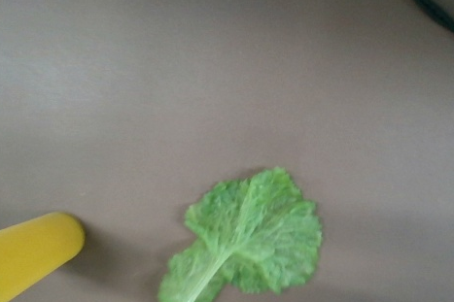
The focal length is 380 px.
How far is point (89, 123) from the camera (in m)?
0.34
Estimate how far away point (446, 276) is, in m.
0.36
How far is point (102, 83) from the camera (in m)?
0.34
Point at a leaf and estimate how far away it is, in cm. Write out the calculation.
Pixel: (244, 245)
Opposite edges: (166, 272), (315, 211)
Apparent size = sqrt((315 - 166)**2 + (272 - 211)**2) = 161 px
True size ~ 14.4 cm
Depth = focal length * true size / apparent size = 380 * 14.4 / 161 = 34.0 cm
